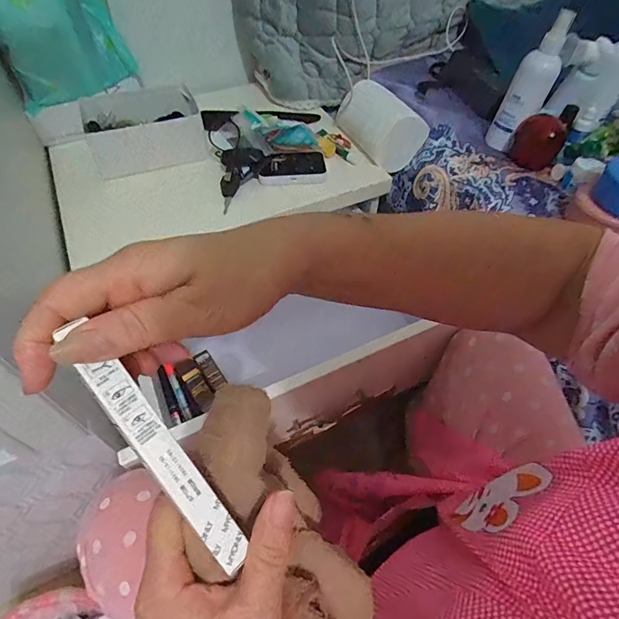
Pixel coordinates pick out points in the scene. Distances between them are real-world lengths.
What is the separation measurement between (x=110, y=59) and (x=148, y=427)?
2.318 ft

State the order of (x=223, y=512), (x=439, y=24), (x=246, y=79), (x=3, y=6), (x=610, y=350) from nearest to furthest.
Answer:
(x=223, y=512)
(x=610, y=350)
(x=3, y=6)
(x=439, y=24)
(x=246, y=79)

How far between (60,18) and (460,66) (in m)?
0.667

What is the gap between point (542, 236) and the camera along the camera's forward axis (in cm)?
24.6

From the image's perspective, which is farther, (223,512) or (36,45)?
(36,45)

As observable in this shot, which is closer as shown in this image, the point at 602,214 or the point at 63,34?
the point at 602,214

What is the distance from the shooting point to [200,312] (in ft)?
0.586

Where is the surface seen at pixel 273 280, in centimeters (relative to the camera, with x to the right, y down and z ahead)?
(-1.7, -1.4, 19.0)

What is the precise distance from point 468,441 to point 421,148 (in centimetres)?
45.6

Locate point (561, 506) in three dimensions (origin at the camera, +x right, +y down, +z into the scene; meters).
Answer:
(0.146, 0.114, 0.234)

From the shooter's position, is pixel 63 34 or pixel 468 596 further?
pixel 63 34

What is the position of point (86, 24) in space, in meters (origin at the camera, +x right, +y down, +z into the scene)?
(-0.341, -0.436, 0.615)

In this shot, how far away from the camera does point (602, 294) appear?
235 mm

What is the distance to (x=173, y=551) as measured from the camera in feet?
0.630

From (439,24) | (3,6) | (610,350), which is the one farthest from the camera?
(439,24)

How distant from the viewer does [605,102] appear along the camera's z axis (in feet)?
2.163

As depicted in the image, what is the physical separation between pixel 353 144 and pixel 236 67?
0.345 metres

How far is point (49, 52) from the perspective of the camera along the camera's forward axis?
1.963 ft

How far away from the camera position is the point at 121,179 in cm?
60.1

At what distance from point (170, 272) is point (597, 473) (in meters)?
0.255

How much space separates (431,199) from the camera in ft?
2.054

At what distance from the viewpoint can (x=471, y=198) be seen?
58.0 cm

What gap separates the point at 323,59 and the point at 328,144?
198 mm
